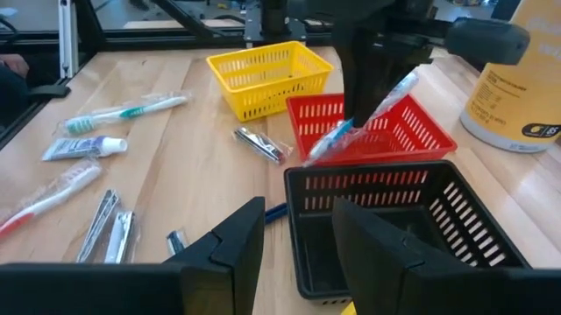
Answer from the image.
**Question:** Report the depth value at the black bin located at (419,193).
**Answer:** 26.5 cm

**Question:** For the black bin, what's the left/right correction for the gripper?
**Answer:** 12.1 cm right

**Question:** Say how far the tool tip is from the white toothpaste tube.
**Answer:** 35.0 cm

**Question:** Is the toothbrush located at (81,125) less than 29 cm from the gripper's fingertips?
**Answer:** no

